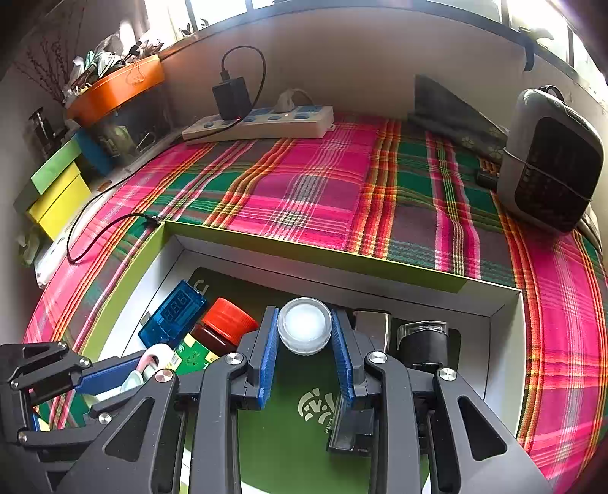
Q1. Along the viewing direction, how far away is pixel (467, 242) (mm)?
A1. 152 millimeters

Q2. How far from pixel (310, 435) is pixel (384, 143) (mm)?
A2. 302 millimeters

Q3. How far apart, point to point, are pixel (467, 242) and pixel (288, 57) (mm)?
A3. 378 millimeters

